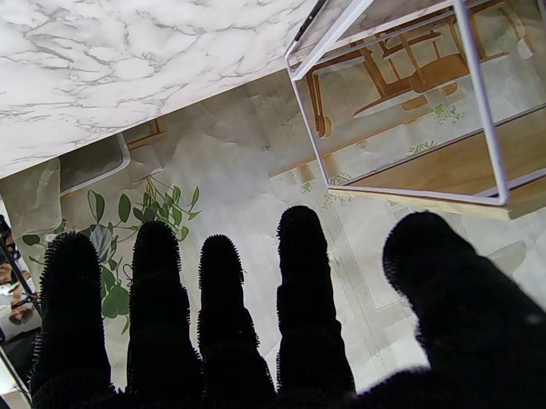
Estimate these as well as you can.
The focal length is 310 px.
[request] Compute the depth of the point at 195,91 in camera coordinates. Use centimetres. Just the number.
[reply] 38.2
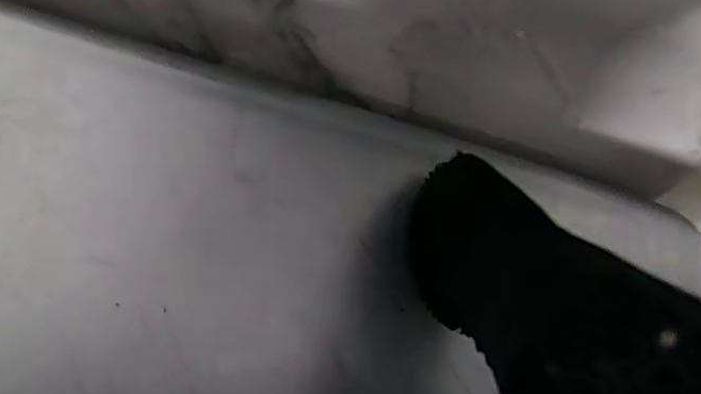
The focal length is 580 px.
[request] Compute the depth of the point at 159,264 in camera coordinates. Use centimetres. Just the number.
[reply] 8.1
